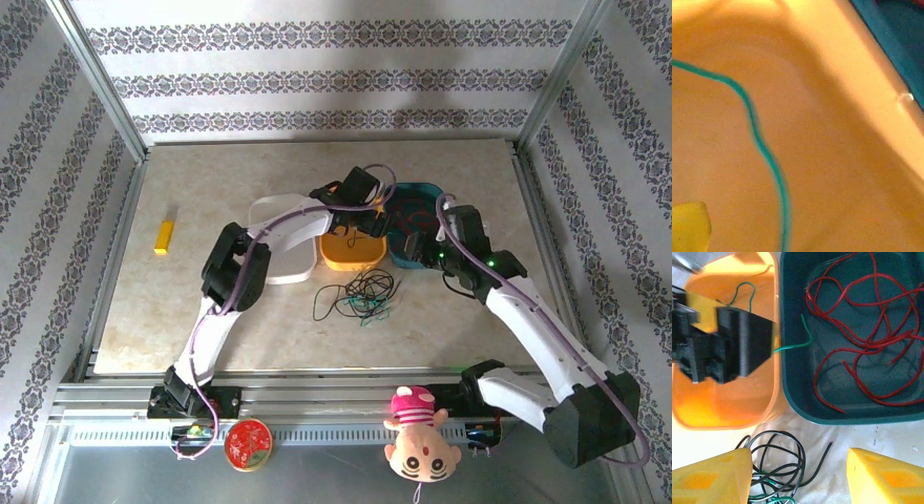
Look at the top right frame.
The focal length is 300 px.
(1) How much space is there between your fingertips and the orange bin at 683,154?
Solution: Approximately 0.089 m
